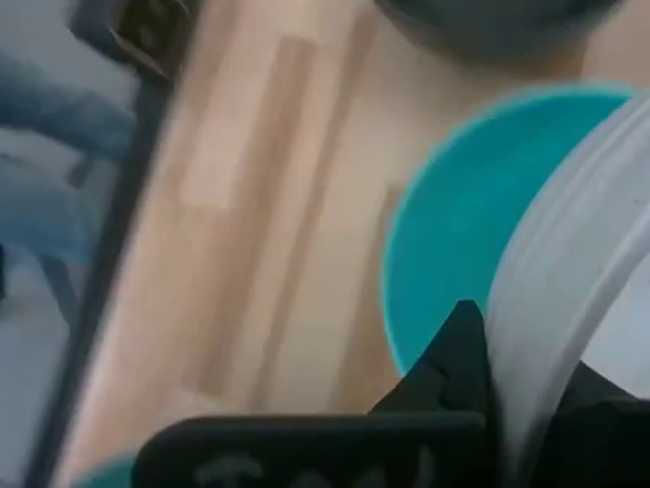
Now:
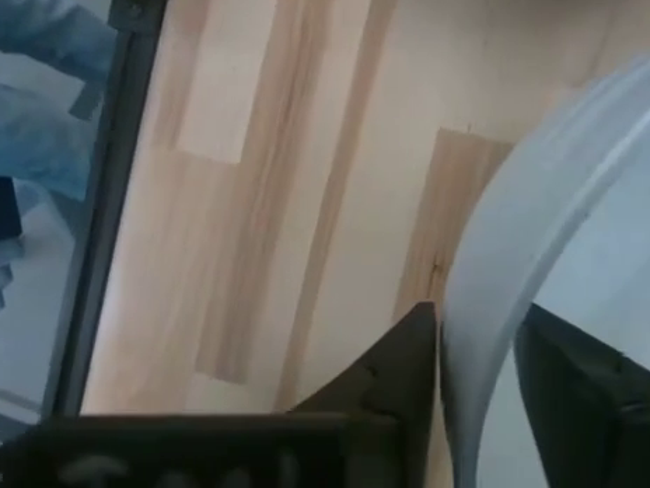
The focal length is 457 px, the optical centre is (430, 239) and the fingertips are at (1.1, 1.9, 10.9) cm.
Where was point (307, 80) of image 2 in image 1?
[283, 152]
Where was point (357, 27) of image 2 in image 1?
[326, 112]
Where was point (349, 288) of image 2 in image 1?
[315, 311]
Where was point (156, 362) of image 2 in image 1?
[149, 377]
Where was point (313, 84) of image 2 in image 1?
[289, 153]
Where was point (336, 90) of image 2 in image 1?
[307, 158]
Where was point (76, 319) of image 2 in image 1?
[80, 340]
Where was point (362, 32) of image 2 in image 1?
[330, 115]
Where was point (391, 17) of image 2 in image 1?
[352, 104]
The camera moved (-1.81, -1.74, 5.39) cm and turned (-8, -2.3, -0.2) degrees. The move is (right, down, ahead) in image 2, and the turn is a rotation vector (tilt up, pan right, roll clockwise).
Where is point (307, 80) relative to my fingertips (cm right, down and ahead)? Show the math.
Same point in image 1: (283, 152)
Lens distortion: small
With the camera's turn undone = (283, 152) rotated by (8, 2.3, 0.2) degrees = (298, 85)
Parallax in x = 298 − 307 = -9 px, too small to triangulate
Estimated depth ≈ 20.4 cm
Right of the camera = (x − centre x) × depth / focal length = (307 − 430) × 20.4 / 457 = -5.5 cm
Down from the camera = (y − centre y) × depth / focal length = (80 − 239) × 20.4 / 457 = -7.1 cm
Offset = (right, down, depth) − fingertips = (-5.5, -7.1, 20.4) − (1.1, 1.9, 10.9) = (-6.6, -9.0, 9.5) cm
If I closed now, would that point be between the fingertips? no
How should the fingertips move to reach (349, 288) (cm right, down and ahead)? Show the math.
Same point in image 1: (315, 311)
Lens distortion: small
With the camera's turn undone = (315, 311) rotated by (8, 2.3, 0.2) degrees = (335, 246)
Parallax in y = 246 − 288 = -42 px
Pixels from centre = 246 − 239 = 7 px
Depth = (focal length × move down − pixels from centre × move ahead) / parallax = (457 × (-1.74) − 7 × 5.39) / (-42) = (-795.18 − 37.73) / (-42) = -832.91 / (-42) = 19.8 cm
Right of the camera = (x − centre x) × depth / focal length = (349 − 430) × 19.8 / 457 = -3.5 cm
Down from the camera = (y − centre y) × depth / focal length = (288 − 239) × 19.8 / 457 = 2.1 cm
Offset = (right, down, depth) − fingertips = (-3.5, 2.1, 19.8) − (1.1, 1.9, 10.9) = (-4.6, 0.2, 8.9) cm
If I closed now, would that point be between the fingertips? no
